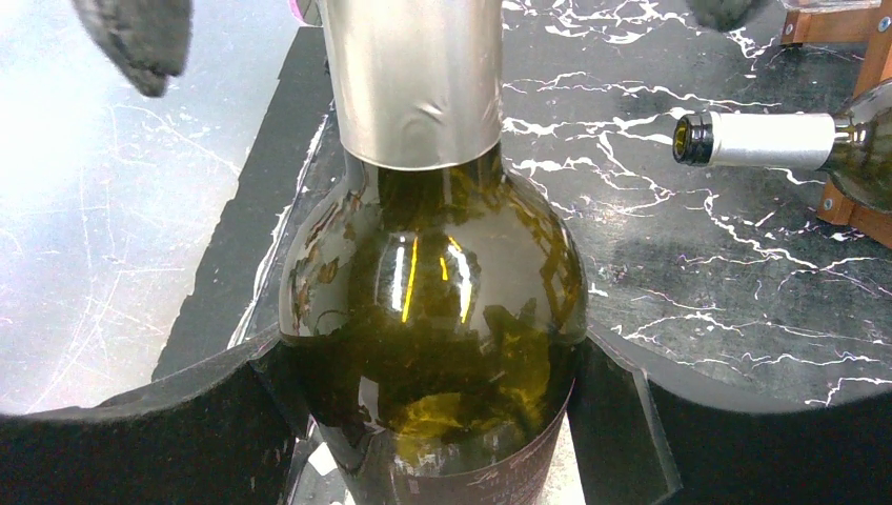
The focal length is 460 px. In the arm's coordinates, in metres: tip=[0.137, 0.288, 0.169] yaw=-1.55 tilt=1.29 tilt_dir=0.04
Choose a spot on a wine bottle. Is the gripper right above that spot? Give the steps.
Wine bottle: pixel (431, 294)
Spot straight below the gripper: (441, 315)
Offset right in the image ≈ 0.004 m
Offset up in the image ≈ -0.015 m (measured in the arm's xy plane; from this camera angle, the point appears above the landing spot)
Image right, in the arm's axes = (cos(yaw), sin(yaw)) = (cos(-1.55), sin(-1.55)) = (0.021, -1.000)
Image up, in the arm's axes = (-sin(yaw), cos(yaw)) = (1.000, 0.021)
Move = offset right · image right + offset up · image up = 0.004 · (0.021, -1.000) + (-0.015) · (1.000, 0.021) = (-0.015, -0.004) m
New position = tip + move = (0.137, 0.288) + (-0.015, -0.004) = (0.122, 0.284) m
Length of the move = √((-0.015)² + (-0.004)²) = 0.016 m
Lined up (within 0.02 m)? 0.016 < 0.02, so yes
